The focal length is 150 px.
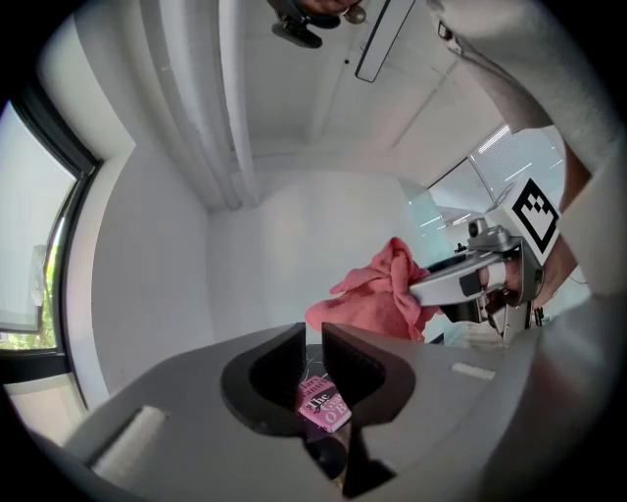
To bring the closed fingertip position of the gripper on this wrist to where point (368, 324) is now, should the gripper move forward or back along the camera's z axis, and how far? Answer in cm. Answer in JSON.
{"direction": "forward", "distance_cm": 2.8}

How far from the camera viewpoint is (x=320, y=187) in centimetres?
179.8

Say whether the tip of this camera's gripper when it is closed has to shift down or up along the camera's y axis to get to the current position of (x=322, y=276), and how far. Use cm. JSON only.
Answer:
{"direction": "down", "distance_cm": 20.0}

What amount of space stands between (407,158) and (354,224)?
7.623 feet

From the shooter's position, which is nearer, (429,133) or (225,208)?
(225,208)

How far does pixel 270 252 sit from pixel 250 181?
2.245 feet

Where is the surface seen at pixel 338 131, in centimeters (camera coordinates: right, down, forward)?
(49.2, -225.4, 234.1)

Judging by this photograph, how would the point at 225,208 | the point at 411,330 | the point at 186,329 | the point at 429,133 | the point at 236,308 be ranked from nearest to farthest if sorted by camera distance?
the point at 411,330, the point at 186,329, the point at 236,308, the point at 225,208, the point at 429,133

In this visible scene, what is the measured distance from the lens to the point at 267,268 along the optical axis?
136.4cm

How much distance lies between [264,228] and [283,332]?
4.954 feet

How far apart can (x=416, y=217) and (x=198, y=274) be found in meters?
2.941

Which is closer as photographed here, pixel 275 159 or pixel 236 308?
pixel 236 308

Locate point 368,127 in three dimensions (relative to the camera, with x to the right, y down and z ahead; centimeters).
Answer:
(107.6, -234.6, 224.4)

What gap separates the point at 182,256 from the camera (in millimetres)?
878

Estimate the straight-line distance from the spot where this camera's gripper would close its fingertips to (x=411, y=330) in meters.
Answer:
0.096

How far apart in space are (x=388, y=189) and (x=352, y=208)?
2.799 feet

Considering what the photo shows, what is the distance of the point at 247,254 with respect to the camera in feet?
4.501

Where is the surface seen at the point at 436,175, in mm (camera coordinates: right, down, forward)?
(2716, -1634, 2470)

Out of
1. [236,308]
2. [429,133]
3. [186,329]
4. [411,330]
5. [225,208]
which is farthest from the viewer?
[429,133]

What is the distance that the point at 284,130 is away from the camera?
217.7 centimetres

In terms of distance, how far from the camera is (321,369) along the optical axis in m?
0.641

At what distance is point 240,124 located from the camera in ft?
2.132

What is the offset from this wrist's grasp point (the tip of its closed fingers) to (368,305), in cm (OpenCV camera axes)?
(5.1, 0.4, 3.3)

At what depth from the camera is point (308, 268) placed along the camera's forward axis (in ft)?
4.695

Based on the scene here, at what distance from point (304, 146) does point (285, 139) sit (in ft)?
1.252

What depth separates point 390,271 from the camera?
14.0 cm

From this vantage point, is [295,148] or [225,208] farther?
[295,148]
